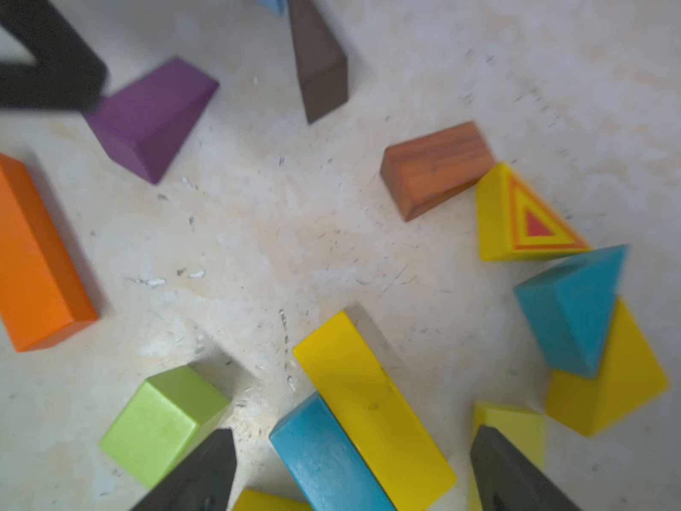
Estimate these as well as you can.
Could you estimate how far the surface at <676, 287> is from the camera, in m? Leave out the unit.
=> 0.139
Verify: the surface at <135, 111> has smaller depth from the camera than the surface at <577, 422>.
=> no
is the surface at <373, 33> more distant from the lens than the surface at <363, 409>
=> yes
How distant is the surface at <363, 409> from the surface at <487, 244>, in m? Leave out the unit.
=> 0.094
Depth of the surface at <487, 244> from the viewer, in m? Leave out the unit.
=> 0.137
How much distance lies between the surface at <135, 111> and the surface at <577, 422>, point to point, in m? Leave out the unit.
=> 0.241
Range to the surface at <455, 298>, in m? Leave out the unit.
=> 0.144
Measure how far the surface at <455, 298> and the surface at <676, 287> are from each other. [m] Leave out the unit.
=> 0.118
